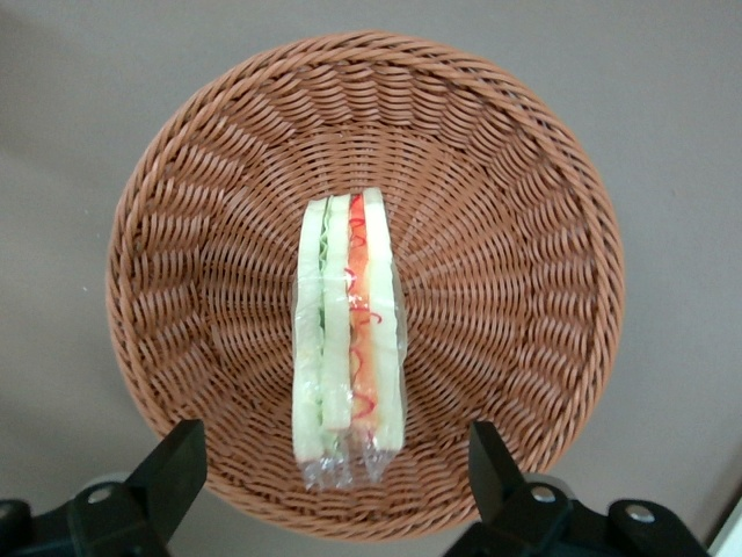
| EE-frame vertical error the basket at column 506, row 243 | 5.7 centimetres up |
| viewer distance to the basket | 28.7 centimetres |
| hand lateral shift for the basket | 9.7 centimetres right |
